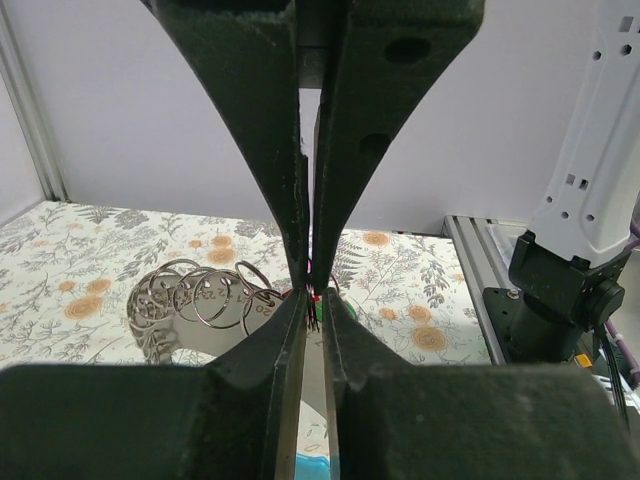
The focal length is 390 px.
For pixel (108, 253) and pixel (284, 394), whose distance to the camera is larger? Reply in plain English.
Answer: Between pixel (284, 394) and pixel (108, 253), the one that lies farther from the camera is pixel (108, 253).
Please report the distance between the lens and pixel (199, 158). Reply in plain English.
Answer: From the lens, pixel (199, 158) is about 0.688 m away.
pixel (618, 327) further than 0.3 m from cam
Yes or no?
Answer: yes
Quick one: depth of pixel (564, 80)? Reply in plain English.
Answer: From where the picture was taken, pixel (564, 80) is about 0.567 m away.
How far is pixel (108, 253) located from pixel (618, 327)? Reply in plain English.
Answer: Taking depth into account, pixel (108, 253) and pixel (618, 327) are 0.677 m apart.
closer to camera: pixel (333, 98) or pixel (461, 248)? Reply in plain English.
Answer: In the comparison between pixel (333, 98) and pixel (461, 248), the closer to the camera is pixel (333, 98).
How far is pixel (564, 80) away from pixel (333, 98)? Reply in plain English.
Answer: The real-world distance between pixel (564, 80) and pixel (333, 98) is approximately 0.640 m.
